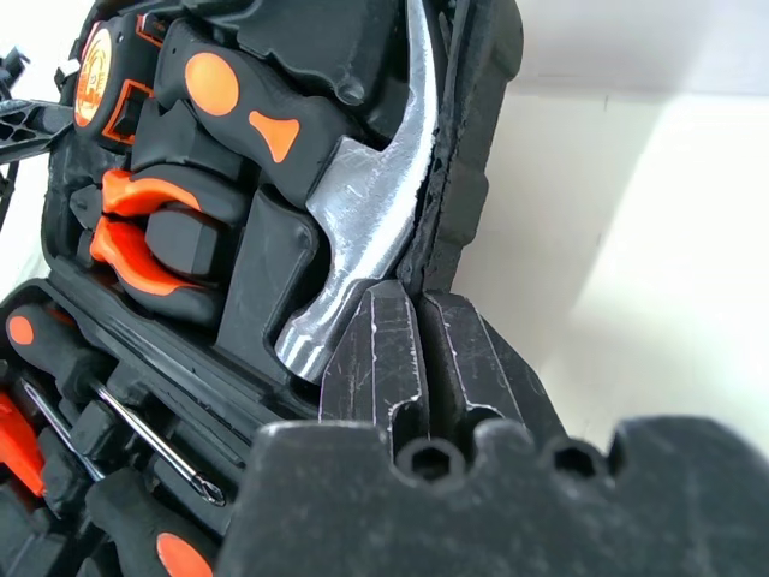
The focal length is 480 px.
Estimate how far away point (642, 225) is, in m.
0.146
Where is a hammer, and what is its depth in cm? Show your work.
Pixel: (362, 230)
Edges: (284, 363), (433, 70)
Apparent size = √((433 − 284)² + (363 − 70)²) = 329 px
True size ≈ 7.9 cm
Depth = focal length × true size / apparent size = 480 × 7.9 / 329 = 11.5 cm
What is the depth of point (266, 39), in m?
0.131
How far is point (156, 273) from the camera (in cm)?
16.1
